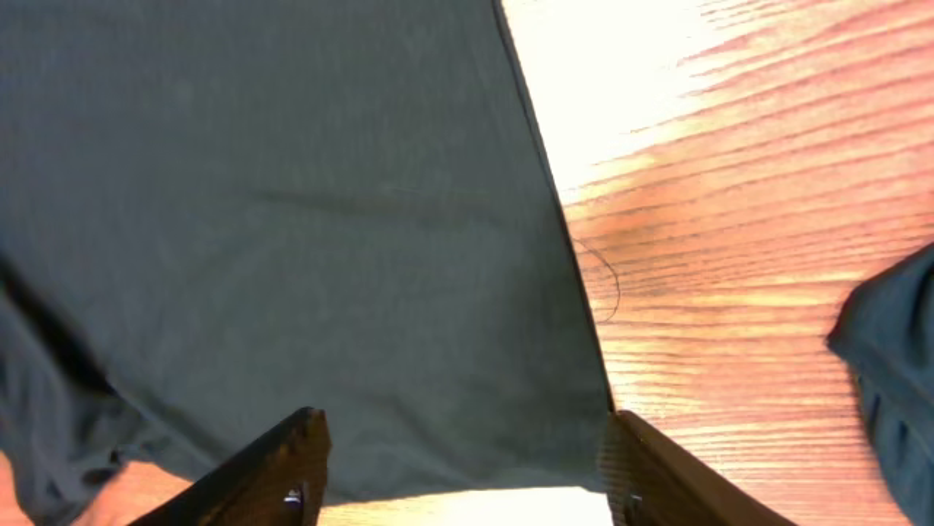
How far are the pincers' tips from the fabric at pixel x=286, y=247? Roughly 25.7 cm.
